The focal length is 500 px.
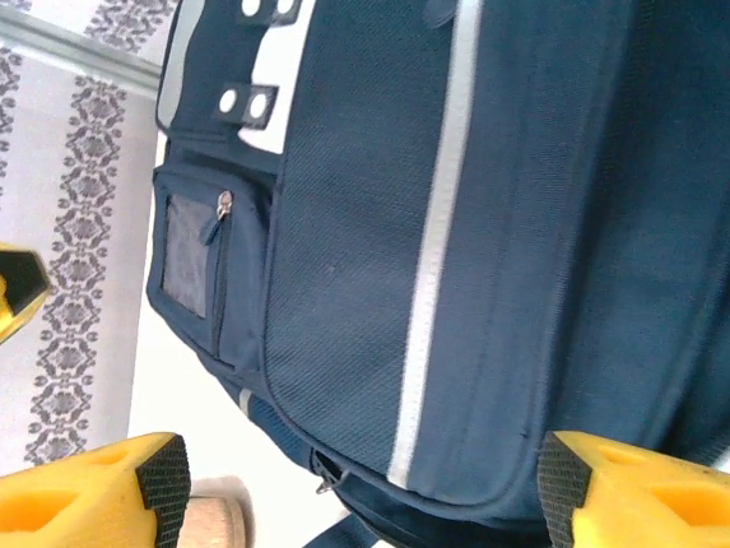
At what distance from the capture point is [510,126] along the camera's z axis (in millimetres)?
169

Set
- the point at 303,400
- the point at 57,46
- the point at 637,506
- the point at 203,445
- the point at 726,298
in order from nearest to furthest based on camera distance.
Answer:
the point at 637,506
the point at 726,298
the point at 303,400
the point at 203,445
the point at 57,46

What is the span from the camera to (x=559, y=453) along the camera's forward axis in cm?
8.5

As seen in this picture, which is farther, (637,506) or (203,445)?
(203,445)

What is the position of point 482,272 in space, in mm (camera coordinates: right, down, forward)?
(41, -1, 178)

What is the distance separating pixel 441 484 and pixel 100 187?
680 millimetres

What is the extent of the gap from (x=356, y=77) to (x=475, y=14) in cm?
6.4

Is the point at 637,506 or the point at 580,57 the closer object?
the point at 637,506

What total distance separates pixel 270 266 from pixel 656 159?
0.575ft

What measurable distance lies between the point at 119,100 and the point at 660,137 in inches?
29.98

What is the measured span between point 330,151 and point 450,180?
68 mm

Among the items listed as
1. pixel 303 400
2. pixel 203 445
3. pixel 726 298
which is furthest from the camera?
pixel 203 445

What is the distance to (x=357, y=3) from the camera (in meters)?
0.224

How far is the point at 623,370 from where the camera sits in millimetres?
155

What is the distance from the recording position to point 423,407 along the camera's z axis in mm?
199

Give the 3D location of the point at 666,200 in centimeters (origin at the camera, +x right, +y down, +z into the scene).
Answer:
(9.0, -2.2, 14.8)

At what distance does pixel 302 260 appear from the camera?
0.793 ft

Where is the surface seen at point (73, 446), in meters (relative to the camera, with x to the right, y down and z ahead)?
(-0.390, 0.231, 0.664)

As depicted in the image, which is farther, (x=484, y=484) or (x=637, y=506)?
(x=484, y=484)

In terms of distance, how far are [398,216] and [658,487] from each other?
0.148 metres

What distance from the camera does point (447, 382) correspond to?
0.625 feet

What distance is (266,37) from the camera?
289 mm

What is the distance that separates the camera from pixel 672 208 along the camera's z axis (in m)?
0.147
